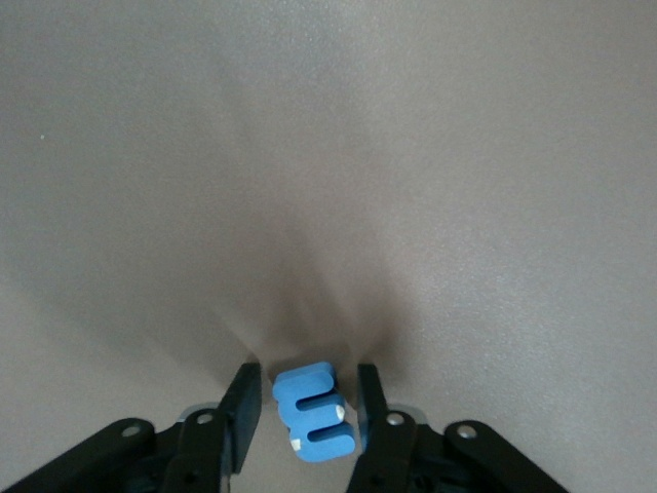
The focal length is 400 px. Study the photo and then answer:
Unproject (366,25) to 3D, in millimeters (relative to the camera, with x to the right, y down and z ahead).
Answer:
(12, -74, 129)

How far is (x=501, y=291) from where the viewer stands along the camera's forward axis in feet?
0.46

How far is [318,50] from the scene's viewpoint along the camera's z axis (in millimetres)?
131

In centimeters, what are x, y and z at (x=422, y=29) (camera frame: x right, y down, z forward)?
(2.9, -7.2, 12.8)

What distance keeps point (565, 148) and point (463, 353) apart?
0.259 ft

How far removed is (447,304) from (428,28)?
0.09 m

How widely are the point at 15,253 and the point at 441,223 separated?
15.7 cm

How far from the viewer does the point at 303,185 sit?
0.14m

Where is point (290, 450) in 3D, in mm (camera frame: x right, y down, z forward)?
(-16, 77, 154)

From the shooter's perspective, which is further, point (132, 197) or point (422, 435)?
point (132, 197)

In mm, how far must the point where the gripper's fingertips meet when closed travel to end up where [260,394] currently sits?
23

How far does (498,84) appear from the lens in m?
0.13

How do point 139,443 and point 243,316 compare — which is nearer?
point 139,443

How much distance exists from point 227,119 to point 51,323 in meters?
0.10

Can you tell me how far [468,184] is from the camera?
136mm

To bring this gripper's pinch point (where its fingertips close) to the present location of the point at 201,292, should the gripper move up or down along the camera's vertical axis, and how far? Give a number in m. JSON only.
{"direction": "up", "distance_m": 0.047}

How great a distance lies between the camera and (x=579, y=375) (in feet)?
0.47

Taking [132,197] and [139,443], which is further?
[132,197]

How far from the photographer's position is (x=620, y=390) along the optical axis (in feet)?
0.47

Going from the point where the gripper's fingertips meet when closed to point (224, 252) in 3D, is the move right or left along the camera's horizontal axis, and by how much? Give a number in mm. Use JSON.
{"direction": "left", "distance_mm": 28}

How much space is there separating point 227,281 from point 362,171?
63 mm

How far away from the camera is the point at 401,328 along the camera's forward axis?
0.14 meters

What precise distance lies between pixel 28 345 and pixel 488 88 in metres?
0.19

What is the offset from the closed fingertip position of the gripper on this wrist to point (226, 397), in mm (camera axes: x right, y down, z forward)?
(-25, -13, -32)

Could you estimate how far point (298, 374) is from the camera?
140mm
